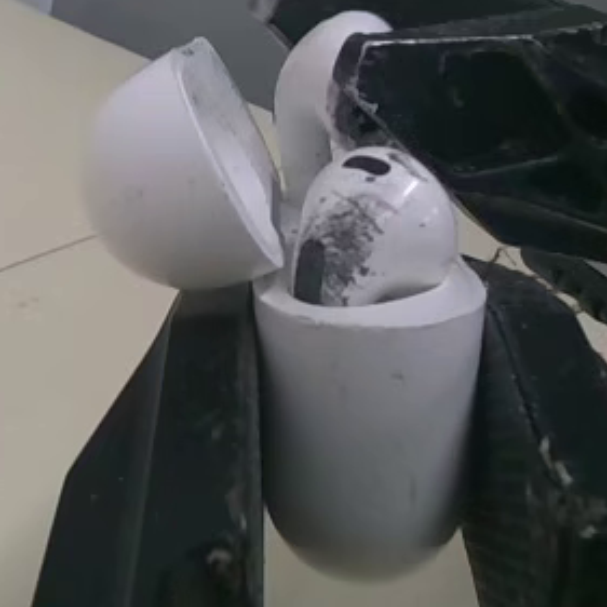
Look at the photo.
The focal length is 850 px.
> Placing a thin print of this photo face down on a lightbox and looking down through the paper, which side would the lid appear on: right or left? Return JSON.
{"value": "right"}
> Was the camera aimed too far left to have the lid centred? Return JSON.
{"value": "no"}
